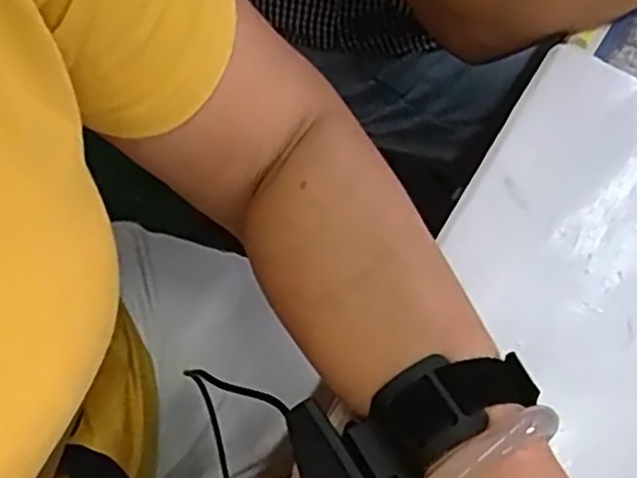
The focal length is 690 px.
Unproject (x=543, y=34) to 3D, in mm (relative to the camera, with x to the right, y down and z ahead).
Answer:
(133, -117, 421)

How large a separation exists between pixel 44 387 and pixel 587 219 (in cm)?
27.6

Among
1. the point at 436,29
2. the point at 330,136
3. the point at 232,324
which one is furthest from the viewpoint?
the point at 232,324

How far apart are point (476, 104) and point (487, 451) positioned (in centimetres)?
47.3

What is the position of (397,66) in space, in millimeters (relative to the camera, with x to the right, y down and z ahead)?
(81, -167, 720)

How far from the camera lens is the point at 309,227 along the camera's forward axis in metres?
0.30

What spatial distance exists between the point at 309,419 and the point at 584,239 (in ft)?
0.59

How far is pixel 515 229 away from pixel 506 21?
125 millimetres

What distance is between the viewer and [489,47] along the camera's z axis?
42.3cm

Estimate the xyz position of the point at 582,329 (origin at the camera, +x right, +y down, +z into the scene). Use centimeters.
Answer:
(13.5, 4.7, 34.3)

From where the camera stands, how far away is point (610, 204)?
0.37m

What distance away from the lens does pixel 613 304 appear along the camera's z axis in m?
0.34

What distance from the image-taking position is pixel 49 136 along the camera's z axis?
0.754 ft

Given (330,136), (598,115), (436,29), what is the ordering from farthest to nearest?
1. (436,29)
2. (598,115)
3. (330,136)

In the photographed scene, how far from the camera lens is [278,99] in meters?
0.31

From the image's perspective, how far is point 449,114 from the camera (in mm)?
671

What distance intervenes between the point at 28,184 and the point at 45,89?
1.15 inches

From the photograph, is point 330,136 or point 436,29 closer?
point 330,136

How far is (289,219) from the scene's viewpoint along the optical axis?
0.989 feet

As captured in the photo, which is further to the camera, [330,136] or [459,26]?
[459,26]

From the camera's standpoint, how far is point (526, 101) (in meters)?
0.41
